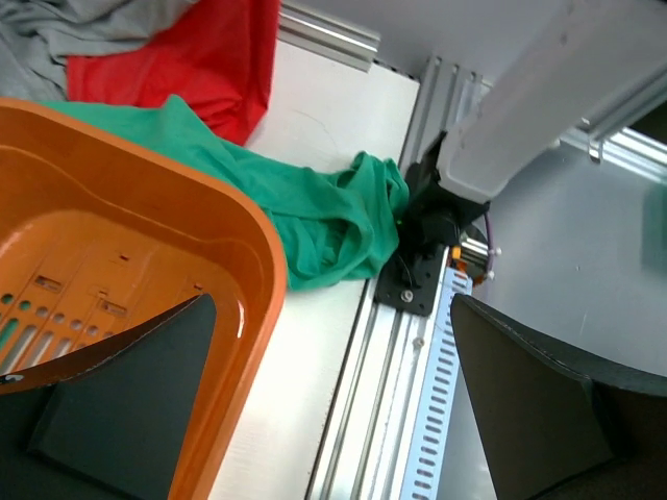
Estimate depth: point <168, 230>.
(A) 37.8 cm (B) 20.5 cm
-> A
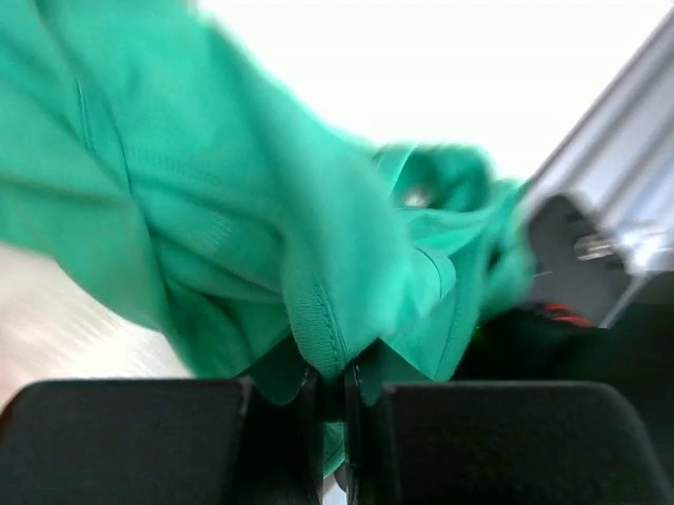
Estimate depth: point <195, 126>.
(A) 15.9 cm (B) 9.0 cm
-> A
